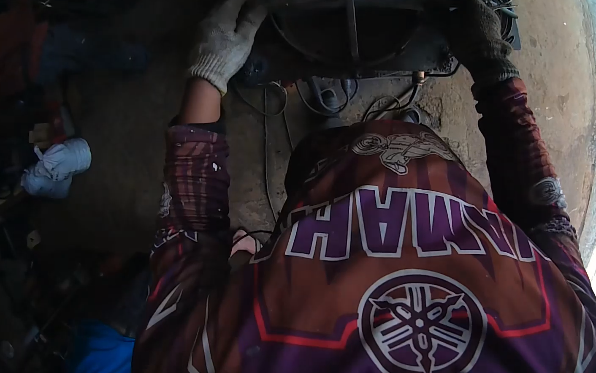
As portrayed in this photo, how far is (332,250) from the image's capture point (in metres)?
0.210

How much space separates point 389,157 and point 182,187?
238mm

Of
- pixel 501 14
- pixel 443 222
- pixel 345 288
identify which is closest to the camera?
pixel 345 288

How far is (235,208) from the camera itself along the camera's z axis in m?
1.524

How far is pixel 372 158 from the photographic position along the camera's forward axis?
255mm

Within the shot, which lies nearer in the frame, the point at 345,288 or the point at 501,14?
the point at 345,288

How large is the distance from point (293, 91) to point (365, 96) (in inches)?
13.53

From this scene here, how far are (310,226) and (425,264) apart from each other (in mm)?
105

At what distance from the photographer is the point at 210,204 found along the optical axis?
0.319 metres

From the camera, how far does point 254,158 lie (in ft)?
4.458

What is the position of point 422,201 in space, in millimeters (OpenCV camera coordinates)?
(114, 14, 220)

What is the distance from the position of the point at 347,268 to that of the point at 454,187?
141mm

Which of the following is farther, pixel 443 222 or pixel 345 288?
pixel 443 222

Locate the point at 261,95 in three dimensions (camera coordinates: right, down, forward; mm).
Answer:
(-189, -449, 1239)

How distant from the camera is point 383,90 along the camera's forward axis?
111.7cm

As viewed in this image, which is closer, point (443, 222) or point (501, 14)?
point (443, 222)

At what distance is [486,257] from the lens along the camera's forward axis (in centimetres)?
16.4

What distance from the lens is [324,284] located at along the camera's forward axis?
173 mm

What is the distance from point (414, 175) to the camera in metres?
0.230

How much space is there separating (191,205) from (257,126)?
1.054m

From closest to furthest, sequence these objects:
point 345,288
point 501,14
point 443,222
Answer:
point 345,288 < point 443,222 < point 501,14

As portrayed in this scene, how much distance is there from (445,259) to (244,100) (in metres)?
1.254

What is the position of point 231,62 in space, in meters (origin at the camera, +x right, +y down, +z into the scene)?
(-0.087, -0.153, 0.292)
